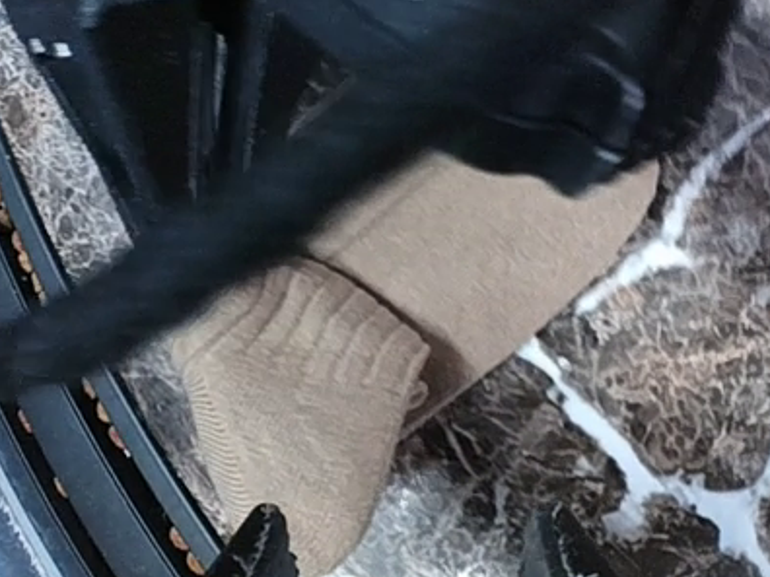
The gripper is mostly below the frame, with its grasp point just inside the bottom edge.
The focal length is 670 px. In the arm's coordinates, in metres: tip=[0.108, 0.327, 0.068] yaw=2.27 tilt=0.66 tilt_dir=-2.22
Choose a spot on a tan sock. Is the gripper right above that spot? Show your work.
Tan sock: at (298, 366)
Spot straight below the gripper: (449, 492)
Offset right in the picture ≈ -0.028 m
Offset up in the picture ≈ 0.032 m
Picture right, in the arm's axes = (cos(yaw), sin(yaw)) = (cos(2.27), sin(2.27)) = (-0.644, 0.765)
Picture up, in the arm's axes = (-sin(yaw), cos(yaw)) = (-0.765, -0.644)
Move = offset right · picture right + offset up · picture up = -0.028 · (-0.644, 0.765) + 0.032 · (-0.765, -0.644) = (-0.006, -0.042) m
New position = tip + move = (0.108, 0.327) + (-0.006, -0.042) = (0.102, 0.285) m
Length of the move = √((-0.006)² + (-0.042)²) = 0.042 m
Lined up (within 0.02 m)? 0.042 ≥ 0.02, so no
